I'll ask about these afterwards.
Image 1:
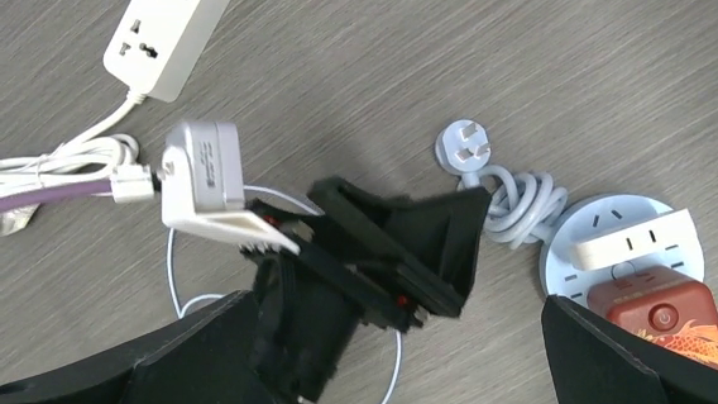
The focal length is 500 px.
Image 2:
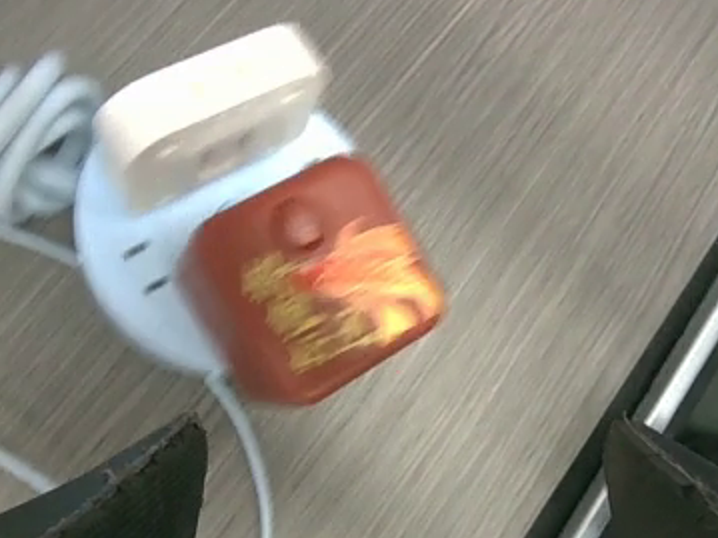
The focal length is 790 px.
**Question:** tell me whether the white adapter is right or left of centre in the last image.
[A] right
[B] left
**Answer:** B

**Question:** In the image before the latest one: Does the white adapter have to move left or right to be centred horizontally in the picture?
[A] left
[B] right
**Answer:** A

